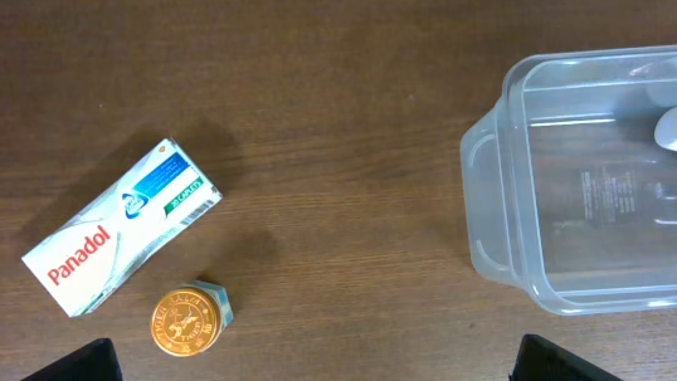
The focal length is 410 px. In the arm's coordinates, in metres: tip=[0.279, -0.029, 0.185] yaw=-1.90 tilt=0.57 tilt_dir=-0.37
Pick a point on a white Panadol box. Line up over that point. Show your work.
White Panadol box: at (118, 226)
Spot straight below the gripper: (311, 292)
Gap right in the image ≈ -0.121 m
Gap up in the image ≈ 0.042 m
Image right, in the arm's axes = (cos(yaw), sin(yaw)) = (cos(-1.90), sin(-1.90)) = (-0.323, -0.946)
Image up, in the arm's axes = (-sin(yaw), cos(yaw)) = (0.946, -0.323)
Move = gap right · image right + gap up · image up = -0.121 · (-0.323, -0.946) + 0.042 · (0.946, -0.323) = (0.079, 0.101) m
Goal = tip + move = (0.279, -0.029) + (0.079, 0.101) = (0.358, 0.072) m
Distance to move = √(0.079² + 0.101²) = 0.128 m
Lined up to begin with (within 0.02 m)? 0.128 ≥ 0.02, so no
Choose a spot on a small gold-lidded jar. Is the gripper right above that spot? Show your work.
Small gold-lidded jar: at (186, 320)
Spot straight below the gripper: (311, 292)
Gap right in the image ≈ -0.072 m
Gap up in the image ≈ -0.012 m
Image right, in the arm's axes = (cos(yaw), sin(yaw)) = (cos(-1.90), sin(-1.90)) = (-0.323, -0.946)
Image up, in the arm's axes = (-sin(yaw), cos(yaw)) = (0.946, -0.323)
Move = gap right · image right + gap up · image up = -0.072 · (-0.323, -0.946) + (-0.012) · (0.946, -0.323) = (0.012, 0.072) m
Goal = tip + move = (0.279, -0.029) + (0.012, 0.072) = (0.291, 0.043) m
Distance to move = √(0.012² + 0.072²) = 0.073 m
Lined up (within 0.02 m)? 0.073 ≥ 0.02, so no
